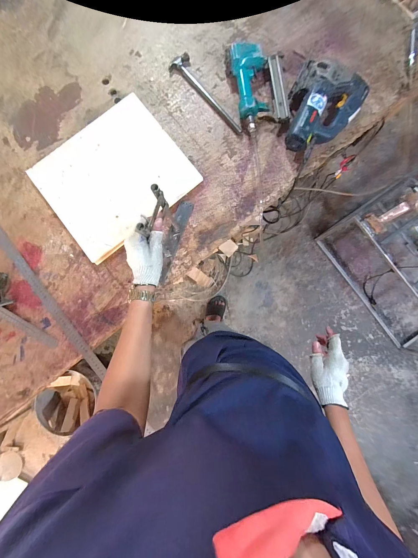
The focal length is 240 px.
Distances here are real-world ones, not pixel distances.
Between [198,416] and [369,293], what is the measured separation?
1.340 m

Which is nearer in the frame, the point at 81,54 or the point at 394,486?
the point at 81,54

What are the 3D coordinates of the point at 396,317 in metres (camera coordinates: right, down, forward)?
(1.020, 0.208, 1.291)

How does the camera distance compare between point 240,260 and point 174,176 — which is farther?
point 240,260

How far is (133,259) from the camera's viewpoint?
0.461m

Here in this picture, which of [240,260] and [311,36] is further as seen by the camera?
[240,260]

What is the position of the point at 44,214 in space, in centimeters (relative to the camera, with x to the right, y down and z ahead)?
(-47.0, -18.3, 67.8)

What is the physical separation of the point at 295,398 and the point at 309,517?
22.9 centimetres

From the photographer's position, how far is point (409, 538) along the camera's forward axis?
1.130 metres

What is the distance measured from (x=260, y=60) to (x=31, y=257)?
2.765 ft

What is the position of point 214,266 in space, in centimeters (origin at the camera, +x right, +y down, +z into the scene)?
(3.3, -7.2, 139.2)

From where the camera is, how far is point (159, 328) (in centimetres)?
137.7

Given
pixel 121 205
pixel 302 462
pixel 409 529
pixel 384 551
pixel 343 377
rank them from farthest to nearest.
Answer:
pixel 409 529, pixel 121 205, pixel 343 377, pixel 302 462, pixel 384 551

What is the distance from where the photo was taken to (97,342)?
654mm

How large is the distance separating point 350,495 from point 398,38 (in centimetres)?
110.0

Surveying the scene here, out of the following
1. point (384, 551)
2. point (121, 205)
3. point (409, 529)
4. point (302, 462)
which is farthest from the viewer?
point (409, 529)

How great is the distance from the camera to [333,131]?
2.094ft

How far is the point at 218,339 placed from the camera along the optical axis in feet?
1.723

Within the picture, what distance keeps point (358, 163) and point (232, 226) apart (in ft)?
3.634

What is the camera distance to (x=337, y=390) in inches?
19.77

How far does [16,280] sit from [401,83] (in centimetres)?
121.8

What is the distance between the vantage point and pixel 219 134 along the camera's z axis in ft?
2.251

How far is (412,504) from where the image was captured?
1165 millimetres
